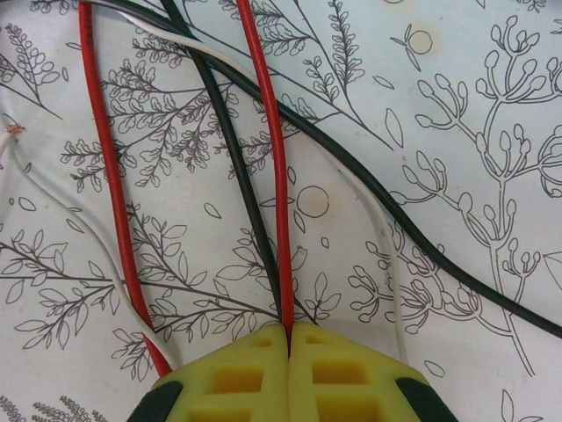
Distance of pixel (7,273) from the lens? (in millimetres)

92mm

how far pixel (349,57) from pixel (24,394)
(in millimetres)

129mm

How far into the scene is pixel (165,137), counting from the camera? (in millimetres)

94mm

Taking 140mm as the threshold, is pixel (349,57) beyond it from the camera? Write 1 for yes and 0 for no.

0

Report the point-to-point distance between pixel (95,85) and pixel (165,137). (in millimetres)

23mm

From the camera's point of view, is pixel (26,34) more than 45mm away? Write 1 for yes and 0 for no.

1

